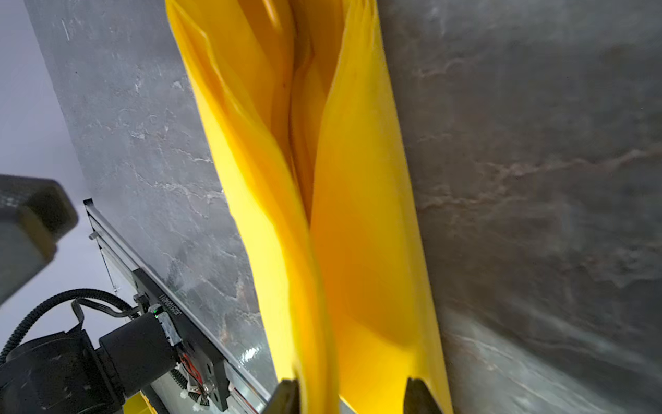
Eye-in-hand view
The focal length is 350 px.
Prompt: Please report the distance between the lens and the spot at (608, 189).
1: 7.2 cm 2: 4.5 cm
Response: 1

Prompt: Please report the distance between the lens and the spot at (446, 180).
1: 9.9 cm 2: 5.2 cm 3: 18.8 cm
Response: 1

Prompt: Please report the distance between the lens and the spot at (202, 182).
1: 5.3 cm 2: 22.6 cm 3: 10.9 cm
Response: 2

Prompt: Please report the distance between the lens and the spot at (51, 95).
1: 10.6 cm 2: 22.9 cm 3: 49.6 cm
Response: 3

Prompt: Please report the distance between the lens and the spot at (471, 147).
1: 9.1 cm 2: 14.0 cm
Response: 1

